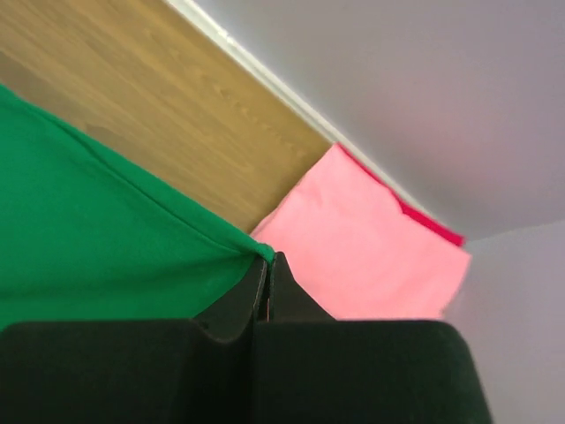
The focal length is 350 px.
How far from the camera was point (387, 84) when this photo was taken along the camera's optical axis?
0.480 meters

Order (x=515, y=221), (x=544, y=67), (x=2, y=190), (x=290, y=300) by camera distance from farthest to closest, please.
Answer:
(x=515, y=221) → (x=544, y=67) → (x=2, y=190) → (x=290, y=300)

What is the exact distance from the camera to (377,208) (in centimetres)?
49.3

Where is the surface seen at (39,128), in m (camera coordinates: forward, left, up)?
(0.221, 0.159, 0.055)

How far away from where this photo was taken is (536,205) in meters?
0.501

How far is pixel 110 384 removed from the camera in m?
0.030

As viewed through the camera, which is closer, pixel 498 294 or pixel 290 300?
pixel 290 300

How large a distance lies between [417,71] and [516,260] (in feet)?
1.053

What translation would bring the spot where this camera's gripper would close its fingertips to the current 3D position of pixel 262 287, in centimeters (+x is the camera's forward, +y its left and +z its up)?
(-4.3, 0.1, -0.3)

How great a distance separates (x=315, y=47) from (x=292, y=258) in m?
0.304

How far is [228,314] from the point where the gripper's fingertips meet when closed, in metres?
0.067

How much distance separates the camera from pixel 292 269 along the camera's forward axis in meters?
0.430

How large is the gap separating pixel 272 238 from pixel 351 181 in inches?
5.61

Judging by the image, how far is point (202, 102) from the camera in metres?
0.510

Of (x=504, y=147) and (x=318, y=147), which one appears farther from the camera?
(x=318, y=147)

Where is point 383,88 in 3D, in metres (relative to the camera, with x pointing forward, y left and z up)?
(0.489, -0.140, 0.177)

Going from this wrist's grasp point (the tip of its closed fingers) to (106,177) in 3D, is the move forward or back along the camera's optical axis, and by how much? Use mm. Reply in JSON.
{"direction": "forward", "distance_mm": 69}

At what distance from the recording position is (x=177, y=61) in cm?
51.1

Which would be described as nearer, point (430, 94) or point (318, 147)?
point (430, 94)

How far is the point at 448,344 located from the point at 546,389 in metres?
0.474

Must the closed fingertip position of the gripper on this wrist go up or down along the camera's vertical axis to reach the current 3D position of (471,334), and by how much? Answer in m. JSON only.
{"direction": "down", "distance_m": 0.156}

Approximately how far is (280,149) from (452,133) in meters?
0.251

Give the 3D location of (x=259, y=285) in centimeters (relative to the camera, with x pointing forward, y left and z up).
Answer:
(10.5, 0.8, -2.2)

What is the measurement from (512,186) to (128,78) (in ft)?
1.863

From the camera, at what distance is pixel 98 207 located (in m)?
0.215

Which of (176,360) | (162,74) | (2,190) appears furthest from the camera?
(162,74)

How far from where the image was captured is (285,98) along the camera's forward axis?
0.572 meters
